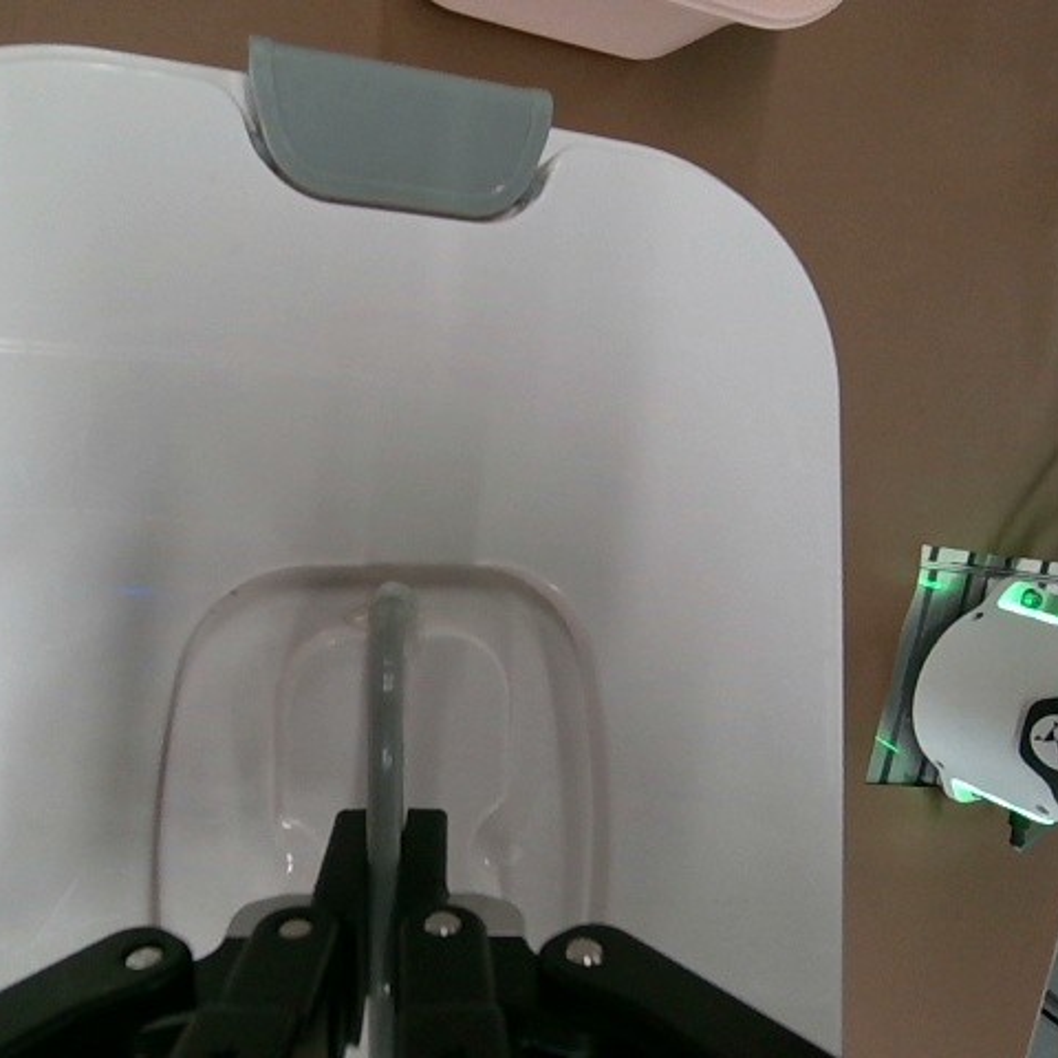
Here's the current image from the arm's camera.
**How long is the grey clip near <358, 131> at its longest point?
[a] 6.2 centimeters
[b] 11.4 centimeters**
a

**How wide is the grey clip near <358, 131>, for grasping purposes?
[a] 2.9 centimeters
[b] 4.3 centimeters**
a

